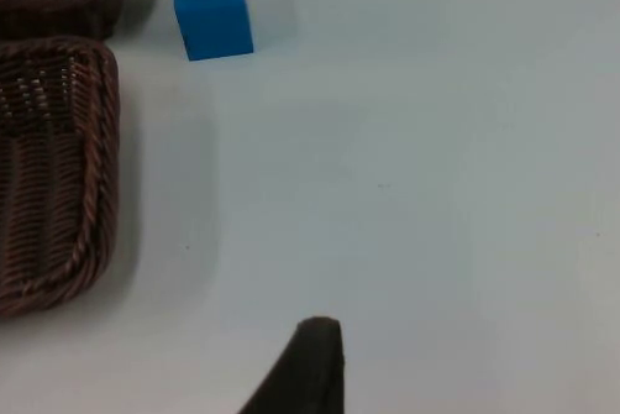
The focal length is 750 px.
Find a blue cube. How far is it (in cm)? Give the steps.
Location: (214, 10)
Opposite edges: (176, 15), (245, 5)
Apparent size = √((245 − 176)² + (15 − 5)²) = 70 px
Real size ≈ 4.8 cm
Depth = focal length × real size / apparent size = 750 × 4.8 / 70 = 51.4 cm
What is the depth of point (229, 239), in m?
0.460
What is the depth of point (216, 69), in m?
0.556
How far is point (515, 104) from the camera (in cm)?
53.0
